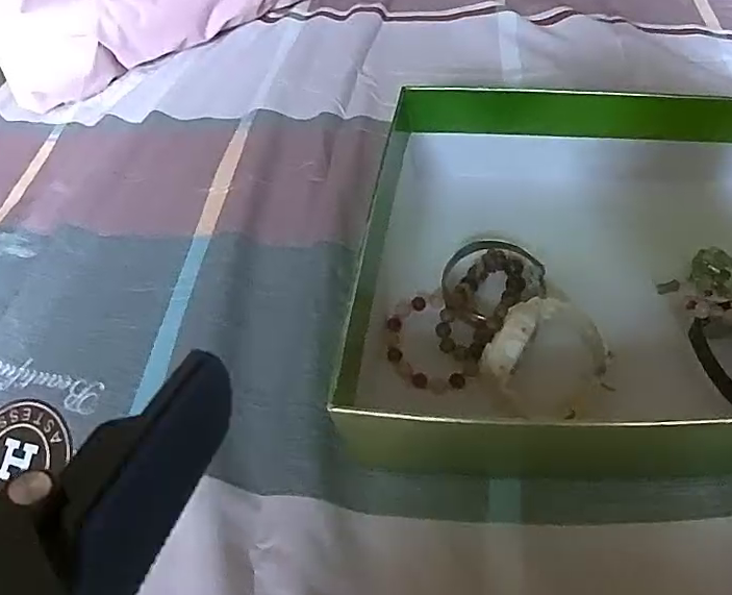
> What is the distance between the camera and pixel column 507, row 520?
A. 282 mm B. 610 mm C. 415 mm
A
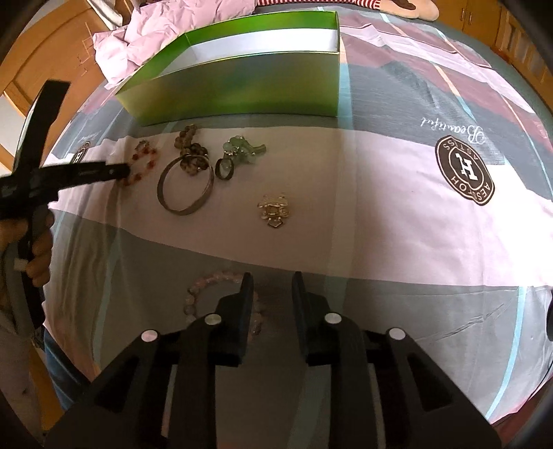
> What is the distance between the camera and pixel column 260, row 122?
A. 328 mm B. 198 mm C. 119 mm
B
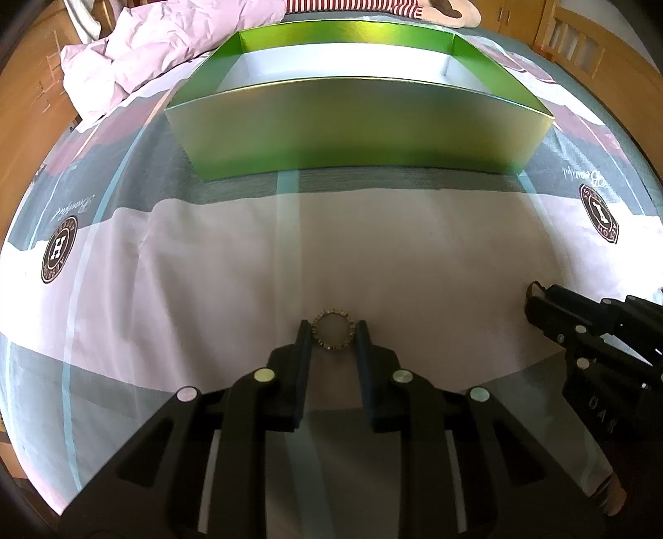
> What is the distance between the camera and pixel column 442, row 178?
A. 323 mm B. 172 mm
B
